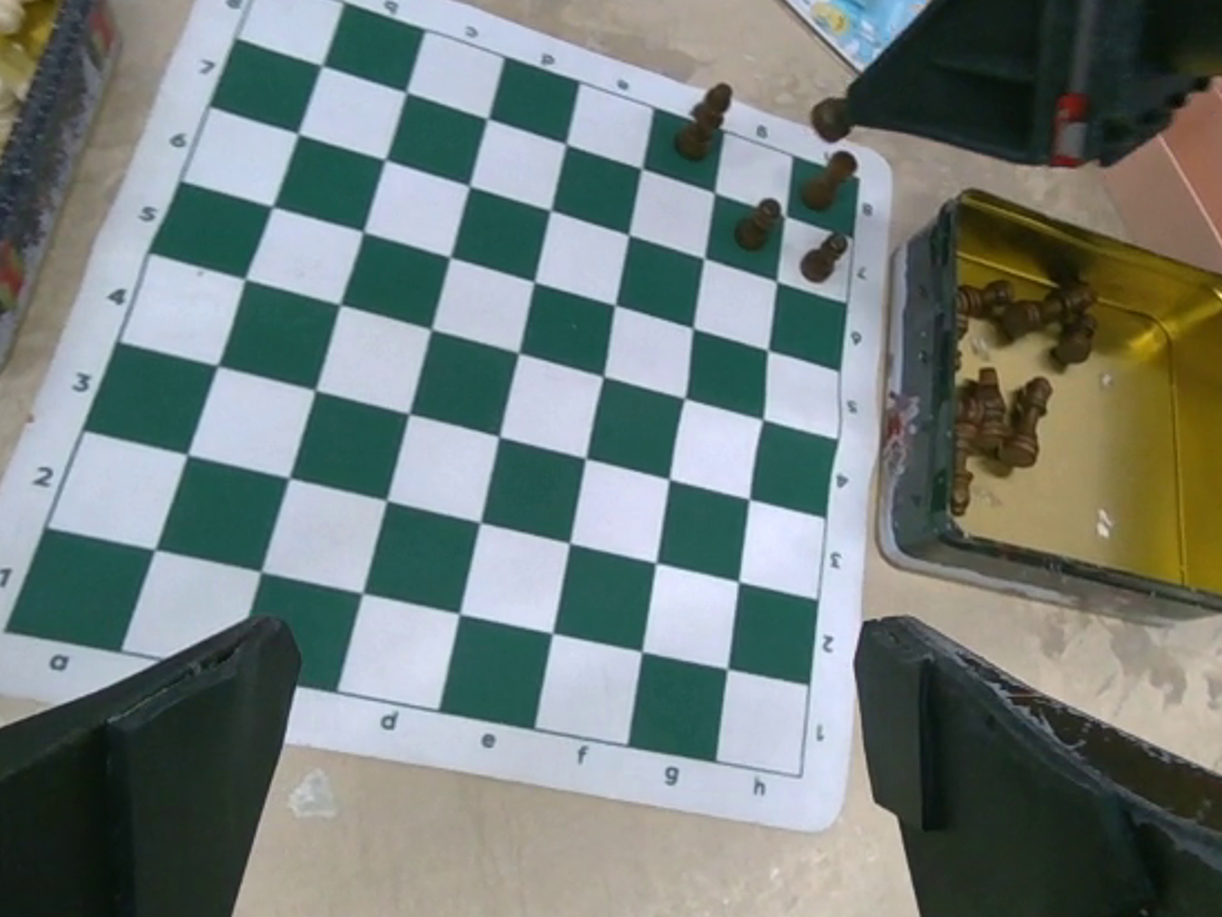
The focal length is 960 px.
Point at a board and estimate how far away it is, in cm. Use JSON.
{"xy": [455, 421], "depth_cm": 38.6}
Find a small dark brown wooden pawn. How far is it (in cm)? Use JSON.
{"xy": [815, 265], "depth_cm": 45.4}
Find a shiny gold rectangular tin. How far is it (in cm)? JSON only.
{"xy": [1118, 533], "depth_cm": 46.8}
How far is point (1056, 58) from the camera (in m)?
0.255
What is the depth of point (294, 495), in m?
0.359
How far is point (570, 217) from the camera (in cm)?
42.9
